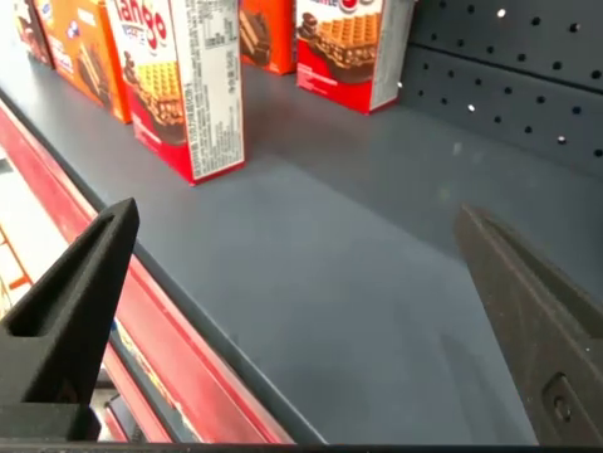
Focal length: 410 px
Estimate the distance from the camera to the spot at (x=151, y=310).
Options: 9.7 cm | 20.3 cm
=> 20.3 cm
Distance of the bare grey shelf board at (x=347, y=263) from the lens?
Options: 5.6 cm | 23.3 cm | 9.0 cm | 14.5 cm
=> 23.3 cm
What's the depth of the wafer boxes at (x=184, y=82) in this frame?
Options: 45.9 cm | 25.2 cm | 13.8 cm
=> 25.2 cm
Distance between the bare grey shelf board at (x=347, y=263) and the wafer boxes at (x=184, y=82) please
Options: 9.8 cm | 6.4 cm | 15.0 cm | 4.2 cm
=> 15.0 cm
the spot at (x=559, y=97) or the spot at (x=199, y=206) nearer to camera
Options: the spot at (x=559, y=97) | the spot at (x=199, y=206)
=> the spot at (x=199, y=206)
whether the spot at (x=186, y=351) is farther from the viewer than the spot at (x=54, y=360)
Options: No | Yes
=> Yes
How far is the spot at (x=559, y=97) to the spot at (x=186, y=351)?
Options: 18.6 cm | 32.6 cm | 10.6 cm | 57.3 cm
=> 32.6 cm
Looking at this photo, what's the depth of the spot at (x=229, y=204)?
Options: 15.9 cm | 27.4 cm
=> 27.4 cm
